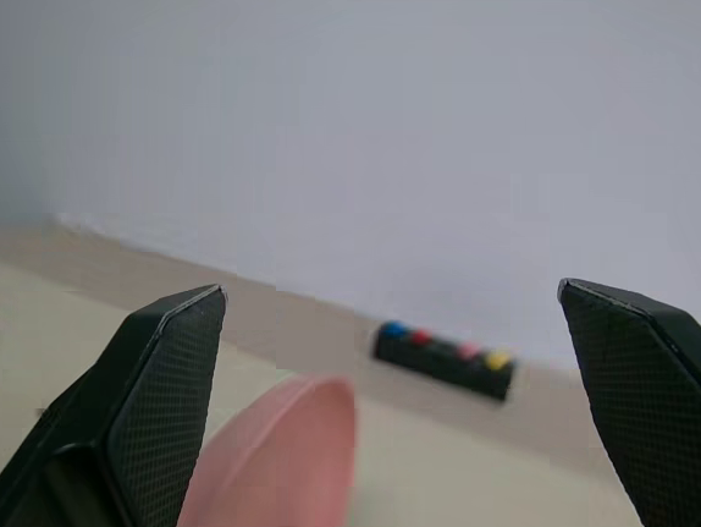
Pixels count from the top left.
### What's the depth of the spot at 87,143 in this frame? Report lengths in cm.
83.5 cm from the camera.

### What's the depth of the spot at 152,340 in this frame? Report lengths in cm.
6.8 cm from the camera.

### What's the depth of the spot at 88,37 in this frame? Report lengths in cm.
79.7 cm from the camera.

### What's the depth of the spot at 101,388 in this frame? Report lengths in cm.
6.0 cm from the camera.

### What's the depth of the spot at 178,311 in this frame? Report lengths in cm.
7.7 cm from the camera.

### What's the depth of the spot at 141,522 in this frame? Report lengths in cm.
6.2 cm from the camera.

